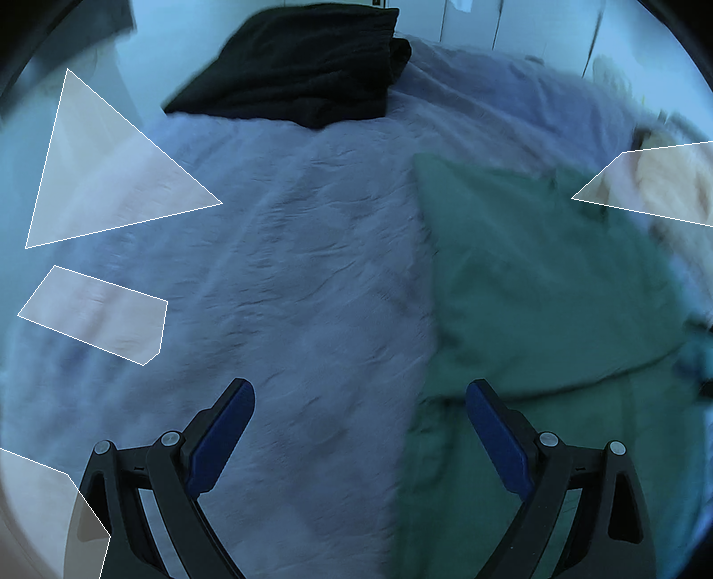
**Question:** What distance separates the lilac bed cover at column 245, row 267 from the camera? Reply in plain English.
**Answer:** The camera is 0.195 meters from the lilac bed cover at column 245, row 267.

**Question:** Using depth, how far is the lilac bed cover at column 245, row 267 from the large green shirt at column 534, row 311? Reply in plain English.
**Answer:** 0.220 meters or so.

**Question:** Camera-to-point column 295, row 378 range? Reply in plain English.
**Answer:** I'd estimate 0.160 meters.

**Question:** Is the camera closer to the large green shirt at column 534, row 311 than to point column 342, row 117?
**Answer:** Yep.

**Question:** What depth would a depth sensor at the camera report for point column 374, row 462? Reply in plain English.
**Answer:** 0.135 meters.

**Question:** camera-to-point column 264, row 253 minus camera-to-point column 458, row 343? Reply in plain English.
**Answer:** Estimated 0.040 meters.

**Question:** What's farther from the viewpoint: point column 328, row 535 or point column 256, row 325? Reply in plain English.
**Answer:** I'd go with point column 256, row 325.

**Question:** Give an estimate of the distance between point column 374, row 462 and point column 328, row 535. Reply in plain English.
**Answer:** Close to 0.054 meters.

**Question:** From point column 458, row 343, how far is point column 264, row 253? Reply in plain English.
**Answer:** Close to 0.153 meters.

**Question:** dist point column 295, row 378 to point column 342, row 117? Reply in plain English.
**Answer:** 0.335 meters or so.

